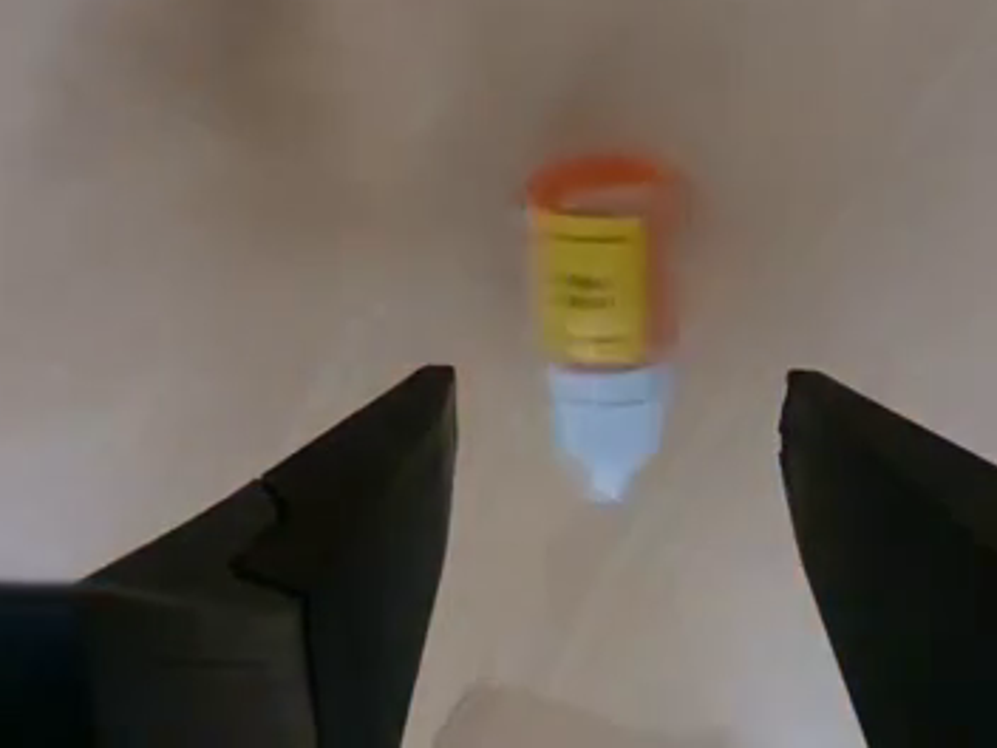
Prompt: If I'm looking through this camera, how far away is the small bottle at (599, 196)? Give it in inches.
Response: roughly 5.2 inches

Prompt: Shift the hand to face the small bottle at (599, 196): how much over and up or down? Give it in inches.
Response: left 0.0 inches, up 0.7 inches

